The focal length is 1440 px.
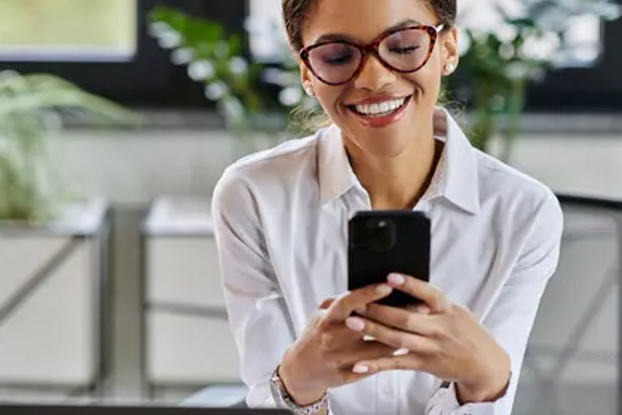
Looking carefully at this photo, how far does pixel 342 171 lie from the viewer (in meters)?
1.55

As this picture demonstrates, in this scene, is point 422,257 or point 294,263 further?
point 294,263

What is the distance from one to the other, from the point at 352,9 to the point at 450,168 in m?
0.22

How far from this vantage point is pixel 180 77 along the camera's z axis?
3.30 metres

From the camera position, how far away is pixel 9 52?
3.27m

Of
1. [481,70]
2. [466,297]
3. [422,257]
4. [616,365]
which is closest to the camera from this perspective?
[422,257]

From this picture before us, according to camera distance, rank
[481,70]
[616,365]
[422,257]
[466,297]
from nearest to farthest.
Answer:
[422,257] → [466,297] → [616,365] → [481,70]

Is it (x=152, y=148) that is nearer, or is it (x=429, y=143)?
(x=429, y=143)

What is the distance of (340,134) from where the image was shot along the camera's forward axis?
1.57 metres

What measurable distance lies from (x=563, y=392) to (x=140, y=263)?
5.26 ft

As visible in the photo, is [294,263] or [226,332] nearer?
[294,263]

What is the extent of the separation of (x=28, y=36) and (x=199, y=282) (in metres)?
0.77

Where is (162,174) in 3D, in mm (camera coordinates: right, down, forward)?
(-336, -76, 3265)

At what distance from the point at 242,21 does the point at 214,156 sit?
314 mm

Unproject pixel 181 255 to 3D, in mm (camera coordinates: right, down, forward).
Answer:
(-259, 97, 2896)

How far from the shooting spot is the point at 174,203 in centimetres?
317

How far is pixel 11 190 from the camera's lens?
2.92 m

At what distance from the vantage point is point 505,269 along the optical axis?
1.53 meters

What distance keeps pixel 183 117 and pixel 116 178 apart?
21 centimetres

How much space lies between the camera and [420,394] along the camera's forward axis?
1.55 meters

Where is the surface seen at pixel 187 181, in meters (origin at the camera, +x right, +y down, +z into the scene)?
(-0.28, -0.06, 3.27)

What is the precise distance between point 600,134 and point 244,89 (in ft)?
2.69

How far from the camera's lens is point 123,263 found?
3.28 m
